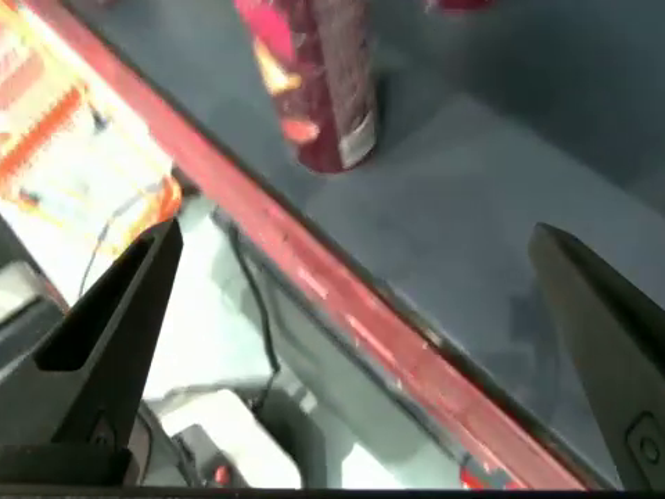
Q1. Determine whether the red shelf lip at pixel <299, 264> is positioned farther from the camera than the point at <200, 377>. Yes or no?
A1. No

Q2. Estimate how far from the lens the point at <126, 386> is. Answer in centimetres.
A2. Looks like 8.8 cm.

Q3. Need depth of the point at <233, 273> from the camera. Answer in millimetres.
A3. 1304 mm from the camera.

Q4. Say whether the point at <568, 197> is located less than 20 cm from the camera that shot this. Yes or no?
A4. No

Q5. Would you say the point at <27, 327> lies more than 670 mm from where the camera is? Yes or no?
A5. No

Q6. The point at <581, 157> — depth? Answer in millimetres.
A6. Looks like 300 mm.

